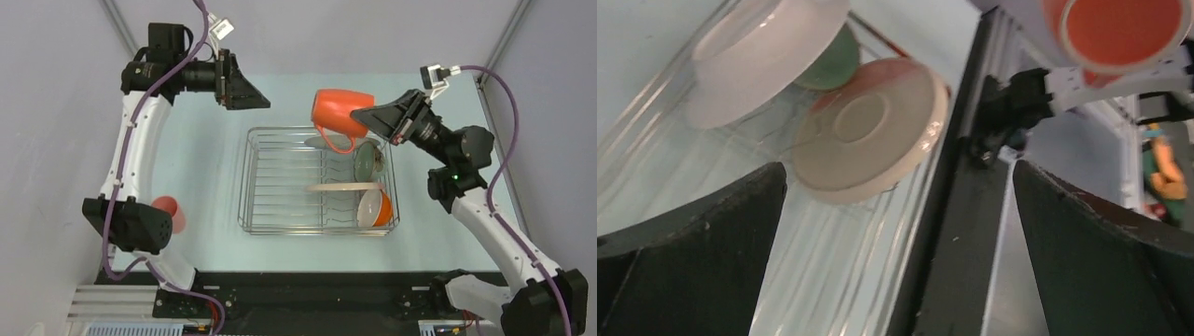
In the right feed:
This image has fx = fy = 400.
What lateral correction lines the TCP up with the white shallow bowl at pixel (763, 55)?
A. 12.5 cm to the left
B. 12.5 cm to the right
A
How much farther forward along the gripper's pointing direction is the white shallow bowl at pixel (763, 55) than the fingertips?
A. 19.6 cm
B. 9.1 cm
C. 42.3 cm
A
